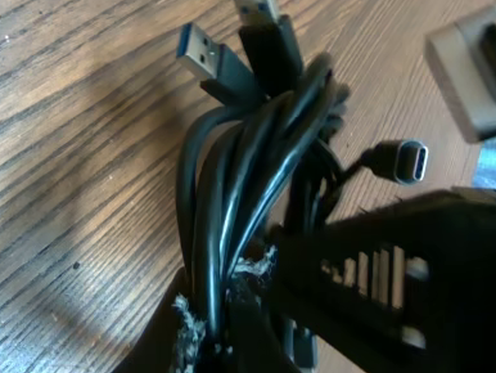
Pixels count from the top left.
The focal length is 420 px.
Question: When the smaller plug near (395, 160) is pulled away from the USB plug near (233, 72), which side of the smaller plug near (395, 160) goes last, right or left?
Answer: left

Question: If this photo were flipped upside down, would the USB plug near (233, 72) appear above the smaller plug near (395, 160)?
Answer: no

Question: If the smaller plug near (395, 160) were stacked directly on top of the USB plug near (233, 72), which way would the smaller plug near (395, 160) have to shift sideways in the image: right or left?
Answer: left

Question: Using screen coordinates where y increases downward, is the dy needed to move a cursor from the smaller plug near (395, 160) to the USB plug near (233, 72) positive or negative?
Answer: negative

